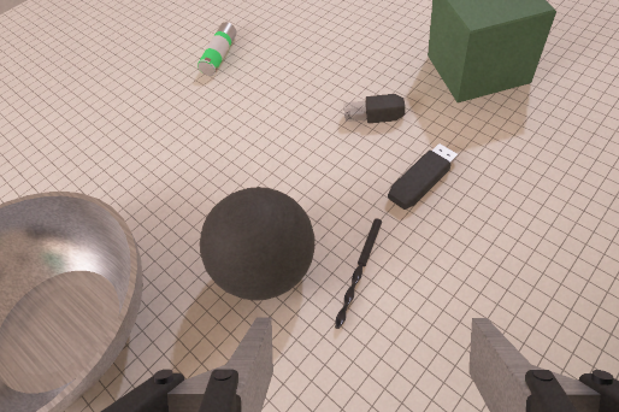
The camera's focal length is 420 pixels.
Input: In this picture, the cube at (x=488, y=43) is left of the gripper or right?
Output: Right!
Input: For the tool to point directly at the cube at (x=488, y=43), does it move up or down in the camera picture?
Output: Up, as the camera sees it.
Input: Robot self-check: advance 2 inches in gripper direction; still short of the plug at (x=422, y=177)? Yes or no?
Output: Yes
